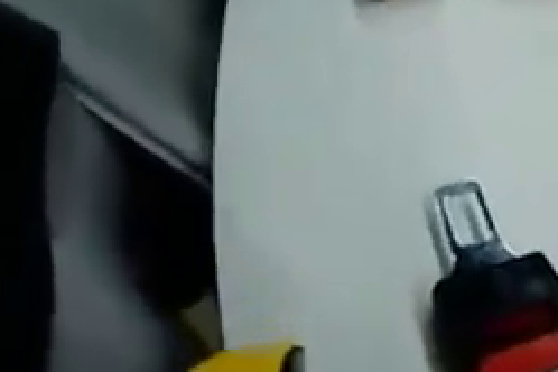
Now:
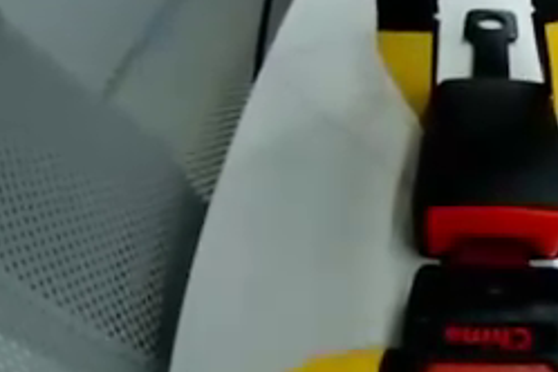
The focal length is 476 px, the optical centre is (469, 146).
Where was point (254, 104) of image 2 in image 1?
out of view
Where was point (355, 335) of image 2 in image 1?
[325, 35]
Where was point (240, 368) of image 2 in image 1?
[262, 65]
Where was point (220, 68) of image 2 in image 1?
out of view
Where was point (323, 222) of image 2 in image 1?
out of view
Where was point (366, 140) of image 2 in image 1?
out of view
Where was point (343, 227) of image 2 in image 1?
out of view
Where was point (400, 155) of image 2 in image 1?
out of view
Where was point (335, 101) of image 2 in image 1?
out of view
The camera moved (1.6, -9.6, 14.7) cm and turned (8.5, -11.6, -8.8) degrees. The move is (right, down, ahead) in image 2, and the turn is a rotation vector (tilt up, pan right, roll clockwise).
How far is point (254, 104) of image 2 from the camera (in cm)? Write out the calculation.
In image 1: out of view, so can't triangulate
Depth ≈ 21.7 cm
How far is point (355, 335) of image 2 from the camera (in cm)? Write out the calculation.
In image 1: (325, 35)
Lens distortion: too large to triangulate
Depth ≈ 14.5 cm
